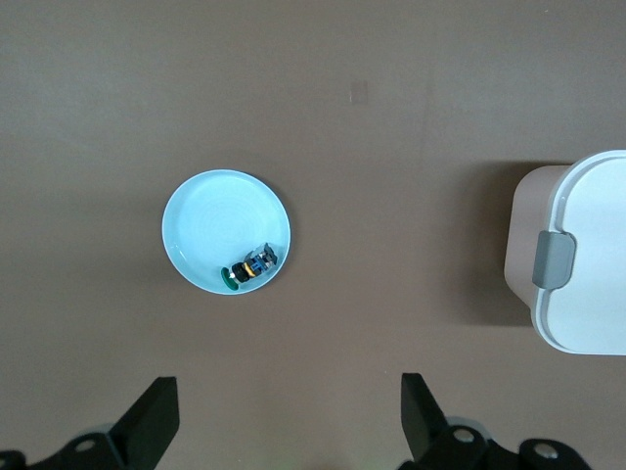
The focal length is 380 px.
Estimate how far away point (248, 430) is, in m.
0.64
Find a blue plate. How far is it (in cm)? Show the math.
Pixel: (222, 212)
Edge pixels: (162, 232), (290, 232)
Size in pixels = 290 - 162 = 128 px
Real size ≈ 18.4 cm
Depth = focal length * real size / size in pixels = 380 * 18.4 / 128 = 54.6 cm
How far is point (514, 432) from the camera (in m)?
0.64
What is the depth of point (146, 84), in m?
0.51
